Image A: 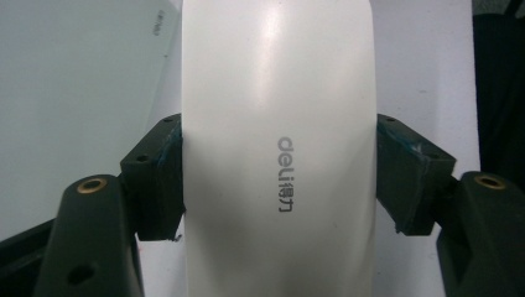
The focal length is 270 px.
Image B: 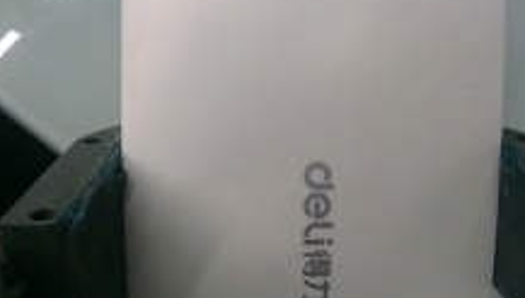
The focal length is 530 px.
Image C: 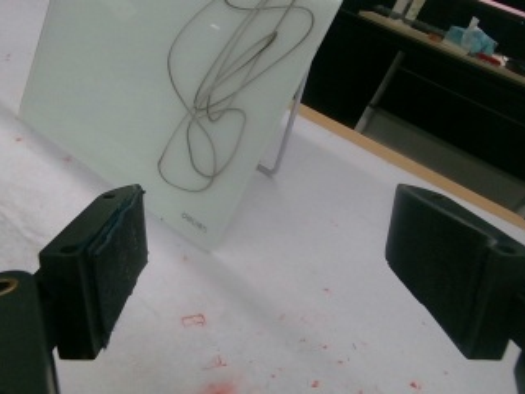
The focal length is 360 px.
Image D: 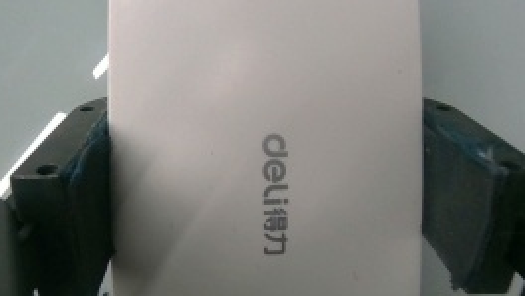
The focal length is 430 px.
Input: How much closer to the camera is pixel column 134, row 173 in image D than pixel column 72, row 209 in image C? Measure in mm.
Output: 155 mm
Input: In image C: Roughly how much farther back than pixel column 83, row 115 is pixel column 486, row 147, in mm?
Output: 1302 mm
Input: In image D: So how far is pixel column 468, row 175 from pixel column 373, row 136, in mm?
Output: 20 mm
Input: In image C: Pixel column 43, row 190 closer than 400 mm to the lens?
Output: Yes
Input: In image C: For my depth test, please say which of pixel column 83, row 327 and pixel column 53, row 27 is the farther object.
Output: Pixel column 53, row 27
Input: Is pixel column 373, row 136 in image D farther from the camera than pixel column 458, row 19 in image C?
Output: No
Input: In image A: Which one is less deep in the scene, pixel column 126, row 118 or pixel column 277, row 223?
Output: Pixel column 277, row 223
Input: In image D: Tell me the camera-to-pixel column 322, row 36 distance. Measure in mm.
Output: 87 mm
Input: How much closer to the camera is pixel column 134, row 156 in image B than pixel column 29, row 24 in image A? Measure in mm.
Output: 59 mm
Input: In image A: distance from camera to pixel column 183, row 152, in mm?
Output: 88 mm
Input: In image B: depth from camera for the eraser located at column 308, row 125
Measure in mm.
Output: 86 mm
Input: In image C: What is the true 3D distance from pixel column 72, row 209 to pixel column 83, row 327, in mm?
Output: 200 mm
